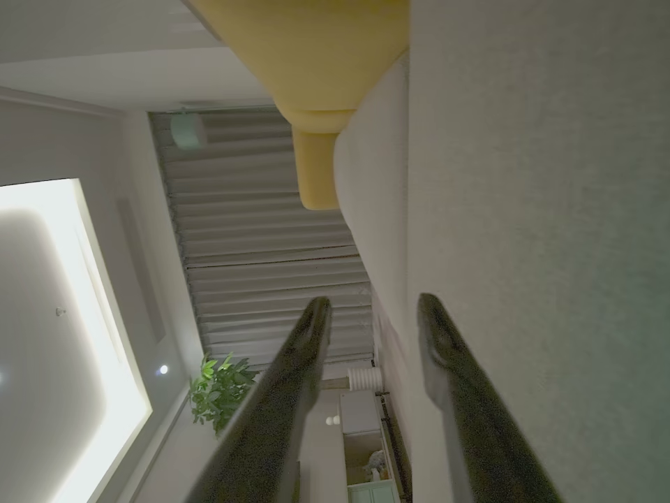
Which is closest to the camera between the surface at column 659, row 346 and the green plant at pixel column 218, row 394?
=> surface at column 659, row 346
Checking: how far is the green plant at pixel column 218, row 394 from the surface at column 30, row 283 in metres? Roughly is fine.
=> 1.7
How much more distant than the surface at column 524, row 153 is the surface at column 19, row 195 in metres? Roughly is fine.
=> 2.2
please estimate depth for the surface at column 308, row 262
[metres] Roughly is fine.
=> 3.9
How much distance separates the camera from the surface at column 67, row 418 in metres? Roughly is fine.
=> 2.6
Which of these two is further from the camera: the surface at column 30, row 283, the surface at column 604, row 109?
=> surface at column 30, row 283
Could you work out the distance between the surface at column 67, row 418 and the surface at column 604, row 109 in metres? Roughly is fine.
=> 3.4
How much distance lies between the surface at column 19, row 195 and the surface at column 524, row 153, point to point in metres? Roughly is fine.
=> 3.1
